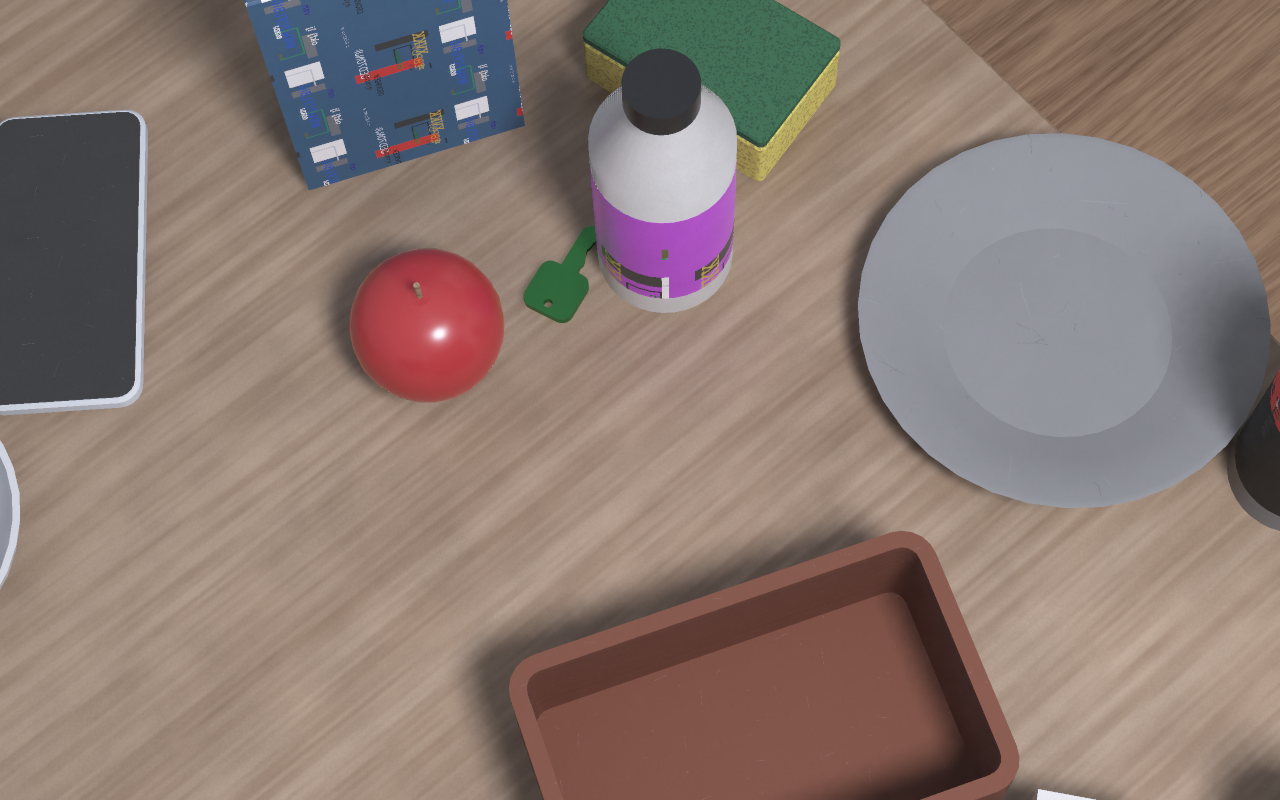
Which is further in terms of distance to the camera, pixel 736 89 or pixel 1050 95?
pixel 1050 95

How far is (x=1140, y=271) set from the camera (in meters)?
0.967

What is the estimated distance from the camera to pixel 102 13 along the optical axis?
40.59 inches

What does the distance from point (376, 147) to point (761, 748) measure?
0.308 metres

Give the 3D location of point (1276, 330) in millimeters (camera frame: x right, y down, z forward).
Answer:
(479, -52, 1701)

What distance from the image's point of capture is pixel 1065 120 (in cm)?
177.2

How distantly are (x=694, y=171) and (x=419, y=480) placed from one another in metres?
0.181

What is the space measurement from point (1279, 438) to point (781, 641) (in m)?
0.210

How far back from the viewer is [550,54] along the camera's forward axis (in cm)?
101.8

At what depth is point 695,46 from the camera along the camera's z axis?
974 mm

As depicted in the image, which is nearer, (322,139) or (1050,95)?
(322,139)

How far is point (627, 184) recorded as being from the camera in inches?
34.40

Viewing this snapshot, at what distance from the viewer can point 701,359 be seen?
961 mm

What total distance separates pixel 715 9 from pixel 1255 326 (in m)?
0.266

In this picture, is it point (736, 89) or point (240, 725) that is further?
point (736, 89)

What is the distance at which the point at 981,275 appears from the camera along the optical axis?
3.177 feet

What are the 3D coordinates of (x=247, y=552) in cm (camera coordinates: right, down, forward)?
(-16.2, 6.3, 93.3)
